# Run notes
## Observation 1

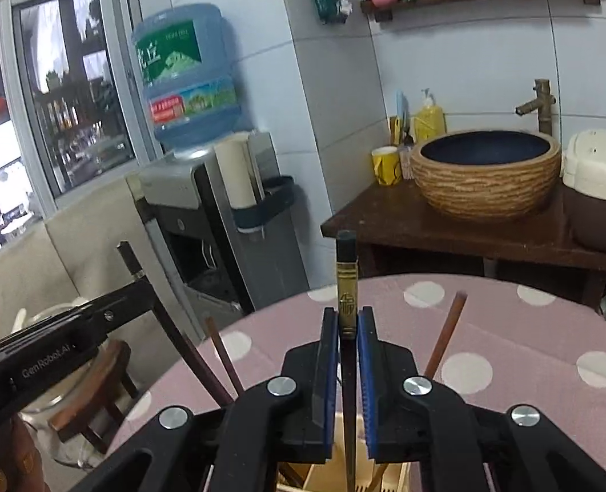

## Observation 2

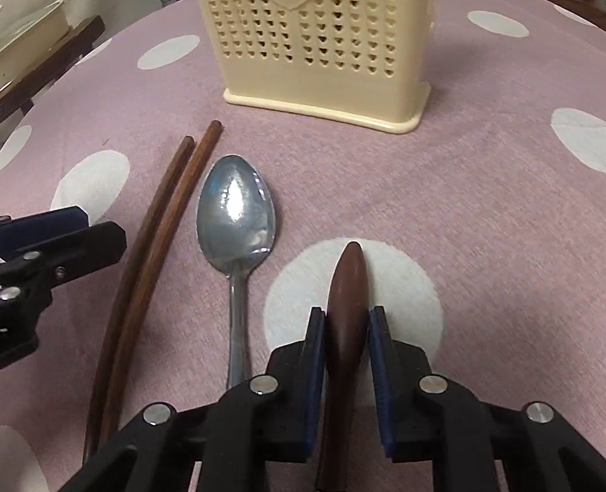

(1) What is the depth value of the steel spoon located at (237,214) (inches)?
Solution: 5.9 inches
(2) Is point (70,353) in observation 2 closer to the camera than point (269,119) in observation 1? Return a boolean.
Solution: true
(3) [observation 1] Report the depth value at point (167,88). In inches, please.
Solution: 30.9 inches
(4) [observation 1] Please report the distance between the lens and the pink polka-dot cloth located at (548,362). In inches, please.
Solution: 14.2 inches
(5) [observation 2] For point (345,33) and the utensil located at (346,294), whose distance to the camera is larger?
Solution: point (345,33)
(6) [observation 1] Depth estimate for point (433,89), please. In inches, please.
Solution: 38.6 inches
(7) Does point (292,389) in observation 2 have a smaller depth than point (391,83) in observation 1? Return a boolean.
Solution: true
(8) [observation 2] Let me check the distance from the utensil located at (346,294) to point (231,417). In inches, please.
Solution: 2.7 inches
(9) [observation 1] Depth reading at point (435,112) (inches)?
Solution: 38.2 inches
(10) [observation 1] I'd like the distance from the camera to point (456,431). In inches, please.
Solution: 2.3 inches
